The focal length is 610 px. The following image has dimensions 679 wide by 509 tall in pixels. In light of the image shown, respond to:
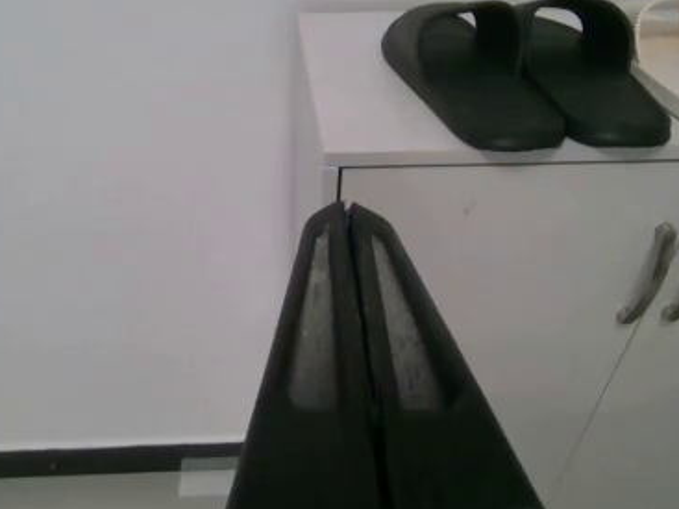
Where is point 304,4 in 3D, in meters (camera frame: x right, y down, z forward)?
(-0.033, -0.231, 0.552)

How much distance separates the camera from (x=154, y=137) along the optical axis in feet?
1.975

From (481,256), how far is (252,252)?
1.176ft

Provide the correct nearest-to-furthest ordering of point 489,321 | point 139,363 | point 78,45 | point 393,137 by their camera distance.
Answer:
1. point 393,137
2. point 489,321
3. point 78,45
4. point 139,363

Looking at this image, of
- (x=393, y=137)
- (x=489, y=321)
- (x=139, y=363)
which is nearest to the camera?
(x=393, y=137)

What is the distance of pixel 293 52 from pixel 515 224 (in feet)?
0.967

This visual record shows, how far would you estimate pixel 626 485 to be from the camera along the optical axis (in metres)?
0.637

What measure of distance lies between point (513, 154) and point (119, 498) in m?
0.811

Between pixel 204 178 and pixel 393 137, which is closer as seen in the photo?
pixel 393 137

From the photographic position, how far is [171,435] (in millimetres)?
892

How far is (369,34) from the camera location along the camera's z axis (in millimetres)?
500

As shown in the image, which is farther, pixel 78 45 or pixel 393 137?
pixel 78 45

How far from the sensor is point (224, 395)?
854mm

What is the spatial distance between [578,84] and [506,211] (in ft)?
0.329

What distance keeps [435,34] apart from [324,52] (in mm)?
84

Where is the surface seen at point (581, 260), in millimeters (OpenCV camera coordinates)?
(163, 4, 420)

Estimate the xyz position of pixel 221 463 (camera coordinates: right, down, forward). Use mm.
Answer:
(-186, 327, 930)

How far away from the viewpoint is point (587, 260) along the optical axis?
0.421m

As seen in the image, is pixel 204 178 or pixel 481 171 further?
pixel 204 178

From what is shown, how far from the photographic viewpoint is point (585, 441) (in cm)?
57.0

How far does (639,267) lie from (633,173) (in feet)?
0.278

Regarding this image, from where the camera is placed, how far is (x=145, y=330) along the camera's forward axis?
75.3cm

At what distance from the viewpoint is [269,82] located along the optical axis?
58.5cm
